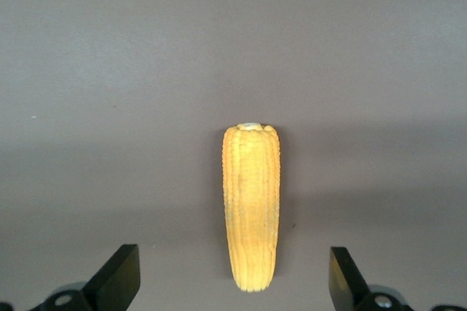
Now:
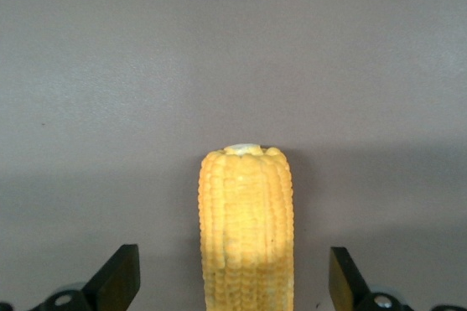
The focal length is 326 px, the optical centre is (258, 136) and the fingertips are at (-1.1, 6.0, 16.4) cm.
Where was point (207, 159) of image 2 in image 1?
[228, 132]
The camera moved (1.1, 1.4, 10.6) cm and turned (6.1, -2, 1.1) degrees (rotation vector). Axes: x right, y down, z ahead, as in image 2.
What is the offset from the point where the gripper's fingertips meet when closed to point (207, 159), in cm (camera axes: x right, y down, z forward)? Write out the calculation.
In image 1: (228, 132)
Lens distortion: small
Without the rotation = (228, 132) rotated by (-6.1, 2, -1.1) degrees = (240, 167)
Shift in x = 240 - 207 = 33 px
Pixels from centre = 240 - 258 = -18 px
Depth = (focal length * move right - pixels from centre * move ahead) / shift = (326 * 1.1 - (-18) * 10.6) / 33 = (358.6 - (-190.8)) / 33 = 549.4 / 33 = 16.6 cm
Right of the camera = (x - centre x) * depth / focal length = (207 - 258) * 16.6 / 326 = -2.6 cm
Down from the camera = (y - centre y) * depth / focal length = (159 - 136) * 16.6 / 326 = 1.2 cm
From the fingertips = (right, down, depth) - fingertips = (-2.6, 1.2, 16.6) - (-1.1, 6.0, 16.4) = (-1.5, -4.8, 0.2) cm
If I closed now, would that point be between the fingertips? no
